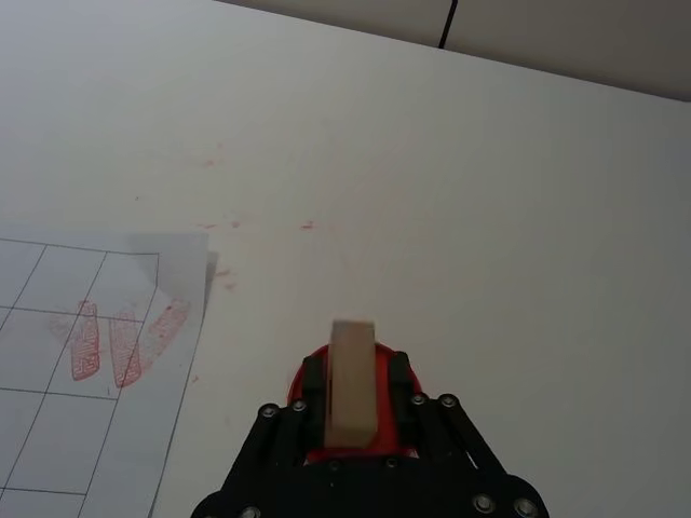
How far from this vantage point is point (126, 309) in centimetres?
21.8

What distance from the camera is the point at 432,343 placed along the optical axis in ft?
0.77

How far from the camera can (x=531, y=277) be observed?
267 mm

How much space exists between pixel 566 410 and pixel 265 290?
0.18 m

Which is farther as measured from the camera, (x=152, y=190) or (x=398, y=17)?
(x=398, y=17)

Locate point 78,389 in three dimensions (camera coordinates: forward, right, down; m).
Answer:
(0.196, -0.126, 0.061)

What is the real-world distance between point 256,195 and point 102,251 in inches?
3.69

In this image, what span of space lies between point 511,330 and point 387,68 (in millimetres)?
232

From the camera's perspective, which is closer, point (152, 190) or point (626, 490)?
point (626, 490)

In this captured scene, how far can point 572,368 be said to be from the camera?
9.42 inches

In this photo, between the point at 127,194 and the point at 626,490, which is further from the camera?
the point at 127,194

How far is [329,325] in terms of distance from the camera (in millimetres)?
232

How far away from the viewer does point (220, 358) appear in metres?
0.21

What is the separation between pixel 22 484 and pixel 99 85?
0.25 m

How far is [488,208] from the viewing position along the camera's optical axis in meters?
0.29

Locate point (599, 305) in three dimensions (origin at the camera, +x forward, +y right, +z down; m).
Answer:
(0.264, 0.158, 0.030)

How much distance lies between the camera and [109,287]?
8.76 inches

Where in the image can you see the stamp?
[352, 371]
